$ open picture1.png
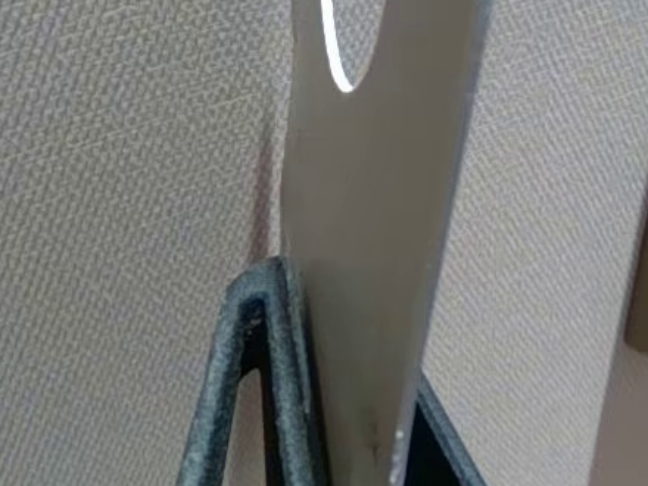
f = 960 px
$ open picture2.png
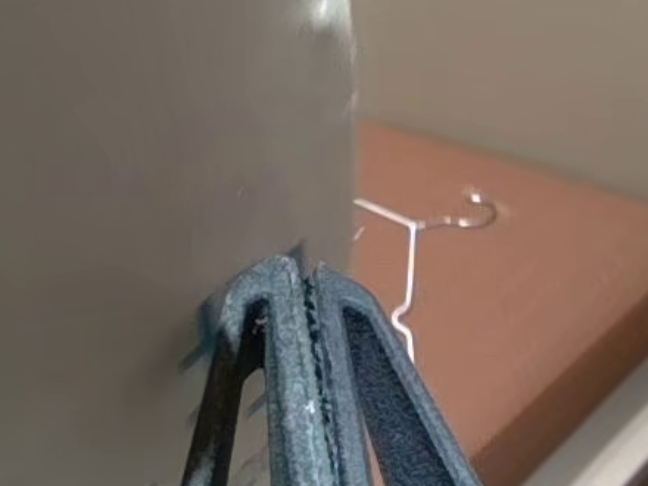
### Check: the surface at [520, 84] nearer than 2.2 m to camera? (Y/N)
Y.

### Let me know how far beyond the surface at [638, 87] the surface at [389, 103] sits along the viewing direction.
0.190 m.

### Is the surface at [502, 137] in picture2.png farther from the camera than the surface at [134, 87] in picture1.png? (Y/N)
Y.

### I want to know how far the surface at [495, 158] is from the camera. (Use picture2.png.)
0.967 m.

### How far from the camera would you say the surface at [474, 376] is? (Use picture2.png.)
0.706 m.

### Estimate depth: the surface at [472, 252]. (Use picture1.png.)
0.196 m.

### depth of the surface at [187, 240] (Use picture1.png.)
0.154 m.

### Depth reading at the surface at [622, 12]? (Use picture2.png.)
0.813 m.

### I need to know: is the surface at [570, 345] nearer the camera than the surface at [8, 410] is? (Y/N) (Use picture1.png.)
N.

